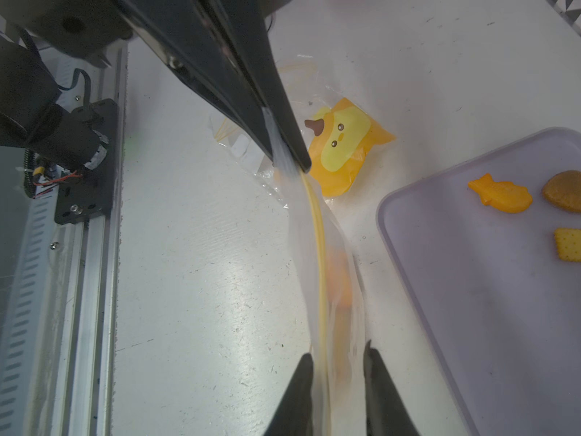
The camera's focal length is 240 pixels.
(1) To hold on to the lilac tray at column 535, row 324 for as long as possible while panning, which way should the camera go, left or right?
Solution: right
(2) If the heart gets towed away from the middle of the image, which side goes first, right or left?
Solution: right
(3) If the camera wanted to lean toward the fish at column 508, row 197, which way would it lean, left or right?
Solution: right
